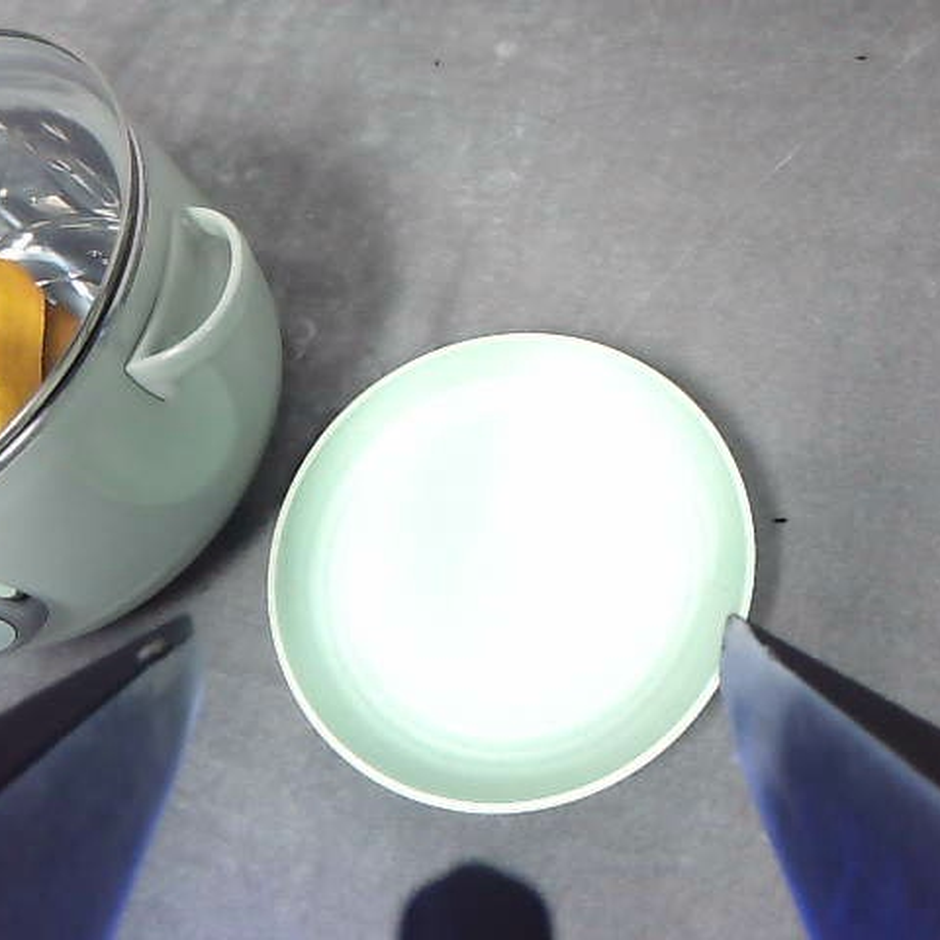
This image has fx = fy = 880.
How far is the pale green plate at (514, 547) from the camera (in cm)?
36.1
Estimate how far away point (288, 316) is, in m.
0.470
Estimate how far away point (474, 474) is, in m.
0.398
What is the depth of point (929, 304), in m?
0.379
